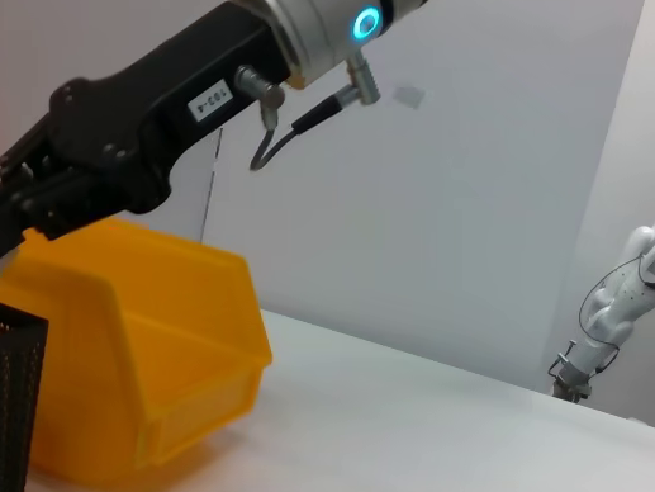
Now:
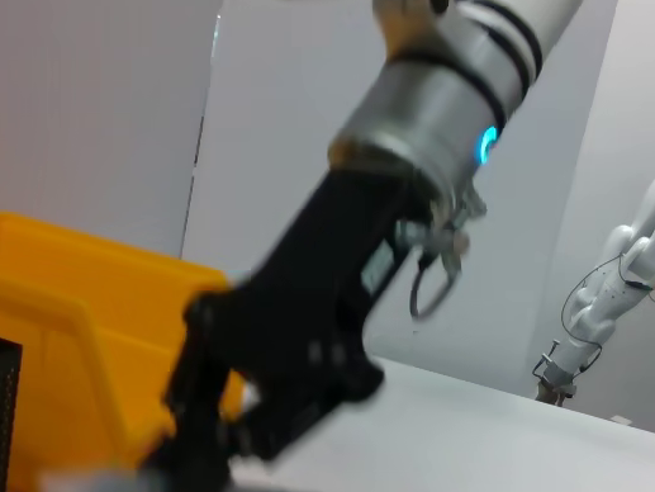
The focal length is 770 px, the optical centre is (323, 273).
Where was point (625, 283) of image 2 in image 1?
[644, 284]
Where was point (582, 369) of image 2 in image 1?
[598, 370]
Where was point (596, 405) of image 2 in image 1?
[611, 406]
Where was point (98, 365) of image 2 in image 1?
[120, 344]
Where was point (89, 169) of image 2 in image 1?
hidden
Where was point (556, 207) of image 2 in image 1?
[578, 203]
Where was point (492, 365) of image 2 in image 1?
[508, 361]
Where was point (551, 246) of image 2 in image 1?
[572, 243]
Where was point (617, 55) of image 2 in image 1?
[642, 54]
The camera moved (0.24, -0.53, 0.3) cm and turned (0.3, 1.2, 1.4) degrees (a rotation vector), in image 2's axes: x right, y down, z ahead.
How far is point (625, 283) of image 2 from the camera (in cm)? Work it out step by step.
In image 1: (644, 284)
Lens distortion: small
Without the rotation = (644, 284) rotated by (-0.3, -1.2, -1.4) degrees = (625, 280)
Parallax in y = 280 - 283 = -3 px, too small to triangulate
Depth by eye ≈ 184.0 cm
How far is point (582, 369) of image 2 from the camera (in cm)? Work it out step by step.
In image 1: (598, 370)
Lens distortion: small
Without the rotation = (598, 370) rotated by (-0.3, -1.2, -1.4) degrees = (582, 367)
Parallax in y = 367 - 369 = -2 px, too small to triangulate
Depth by eye ≈ 195.6 cm
